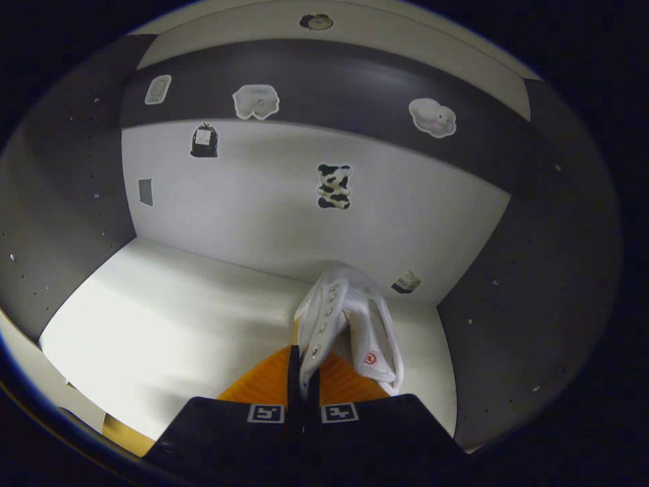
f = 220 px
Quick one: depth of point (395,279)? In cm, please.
26.0

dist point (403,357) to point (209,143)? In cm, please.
33.3

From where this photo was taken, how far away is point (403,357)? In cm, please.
20.1

